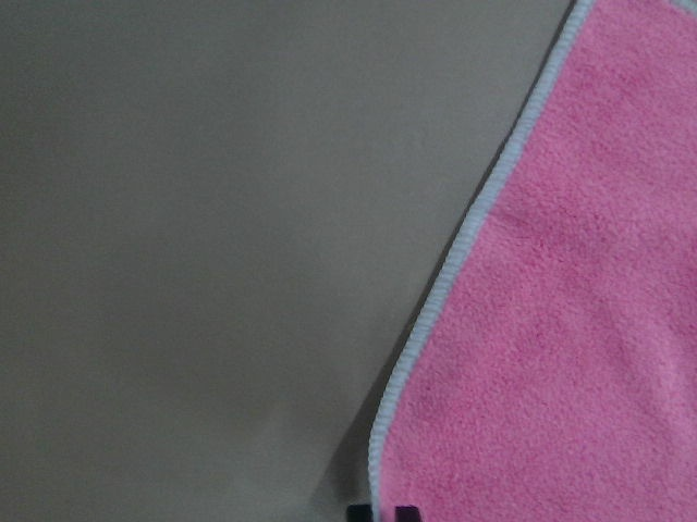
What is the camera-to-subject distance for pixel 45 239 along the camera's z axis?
16.1 centimetres

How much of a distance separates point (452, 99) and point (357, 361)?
10.2cm

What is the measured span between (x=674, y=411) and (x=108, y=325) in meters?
0.206

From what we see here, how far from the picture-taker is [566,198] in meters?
0.190

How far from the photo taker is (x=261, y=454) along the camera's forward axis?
6.60 inches

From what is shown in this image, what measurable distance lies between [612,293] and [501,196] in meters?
0.056

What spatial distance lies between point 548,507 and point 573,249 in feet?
0.308

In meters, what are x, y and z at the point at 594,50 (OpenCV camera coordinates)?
(0.096, -0.083, 0.197)

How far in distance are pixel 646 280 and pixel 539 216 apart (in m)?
0.049

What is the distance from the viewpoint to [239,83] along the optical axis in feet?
0.573

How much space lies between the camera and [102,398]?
0.528 feet

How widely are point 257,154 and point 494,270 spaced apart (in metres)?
0.094

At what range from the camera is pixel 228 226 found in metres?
0.171

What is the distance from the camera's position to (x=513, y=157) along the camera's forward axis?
188 millimetres

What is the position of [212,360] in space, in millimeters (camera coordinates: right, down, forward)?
(-45, 32, 167)

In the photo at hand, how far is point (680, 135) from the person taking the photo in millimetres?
200

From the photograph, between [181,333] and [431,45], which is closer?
[181,333]

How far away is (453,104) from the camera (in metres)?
0.187

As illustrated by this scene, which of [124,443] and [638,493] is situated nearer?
[124,443]

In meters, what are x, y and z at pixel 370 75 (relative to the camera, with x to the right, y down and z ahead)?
(0.008, -0.068, 0.183)
